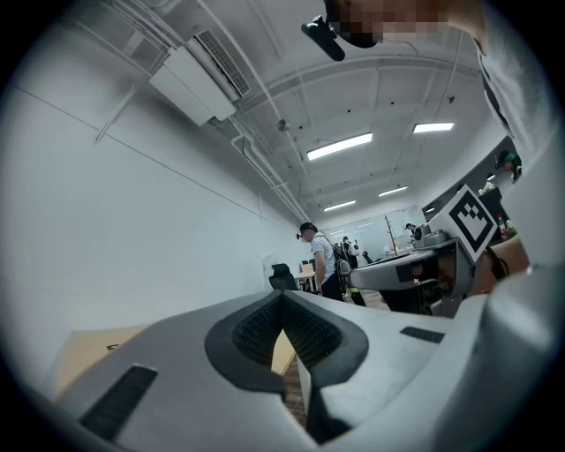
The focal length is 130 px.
Compute the norm of the vector from the surface at (x=229, y=181) to the surface at (x=260, y=107).
A. 4.8 feet B. 3.1 feet C. 7.3 feet D. 2.0 feet
=> A. 4.8 feet
what depth is the surface at (x=200, y=299) at
A. 1.0 feet B. 1.9 feet C. 3.6 feet D. 6.7 feet
=> C. 3.6 feet
Compared with the surface at (x=258, y=242), is the surface at (x=244, y=245) farther from the camera?
A. Yes B. No
=> B. No
Camera-to-surface at (x=229, y=181) range?
A. 38.7 feet B. 12.0 feet C. 6.6 feet D. 21.5 feet
=> C. 6.6 feet
Along the viewing direction, how far away is the surface at (x=260, y=107)?
A. 6.1 feet B. 1.4 feet C. 2.3 feet D. 3.8 feet
=> A. 6.1 feet
depth of the surface at (x=221, y=162)
A. 3.7 feet B. 6.2 feet
=> B. 6.2 feet
